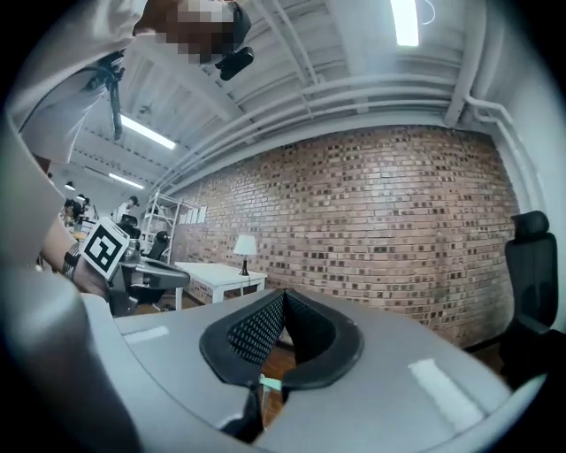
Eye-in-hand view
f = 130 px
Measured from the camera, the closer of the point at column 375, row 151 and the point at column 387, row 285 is the point at column 387, row 285.
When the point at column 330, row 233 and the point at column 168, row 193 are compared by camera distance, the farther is the point at column 168, row 193.
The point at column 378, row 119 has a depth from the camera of 113.0 centimetres.
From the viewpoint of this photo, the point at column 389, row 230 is 92.9 centimetres away.
